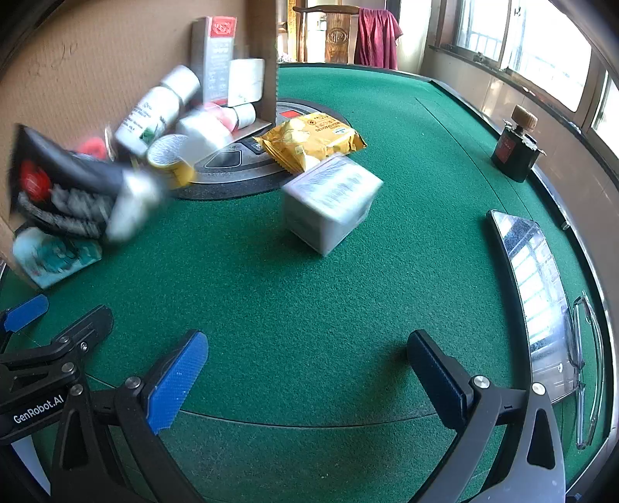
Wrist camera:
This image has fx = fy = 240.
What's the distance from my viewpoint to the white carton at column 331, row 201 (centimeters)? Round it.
approx. 12 cm
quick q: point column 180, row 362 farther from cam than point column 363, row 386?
nope
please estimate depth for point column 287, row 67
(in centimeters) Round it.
approx. 44 cm
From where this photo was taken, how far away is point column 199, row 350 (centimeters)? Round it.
approx. 10 cm
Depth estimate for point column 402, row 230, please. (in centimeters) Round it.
approx. 15 cm
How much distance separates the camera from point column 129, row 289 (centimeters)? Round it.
approx. 13 cm
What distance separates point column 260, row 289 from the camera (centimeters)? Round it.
approx. 13 cm
